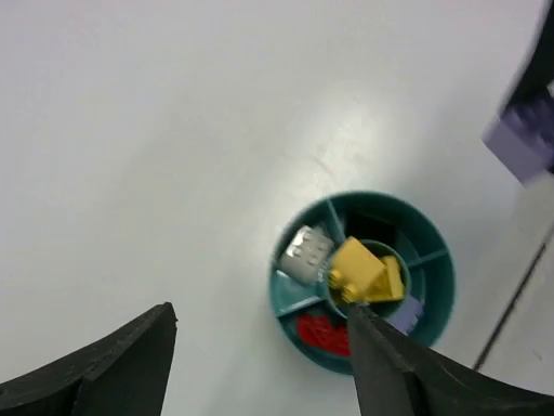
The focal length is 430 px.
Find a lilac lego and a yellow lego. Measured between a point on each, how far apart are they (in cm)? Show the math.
Lilac lego: pixel (528, 138), depth ~ 19.6 cm
Yellow lego: pixel (355, 268), depth ~ 29.9 cm
Difference in the image plane ~ 8.8 cm
Depth difference = 29.9 - 19.6 = 10.3 cm
Straight-line distance = sqrt(difference in the image plane**2 + depth difference**2) = sqrt(8.8**2 + 10.3**2) = 13.5 cm
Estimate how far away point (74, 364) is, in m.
0.091
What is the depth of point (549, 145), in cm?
19.1
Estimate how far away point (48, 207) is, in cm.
44.2
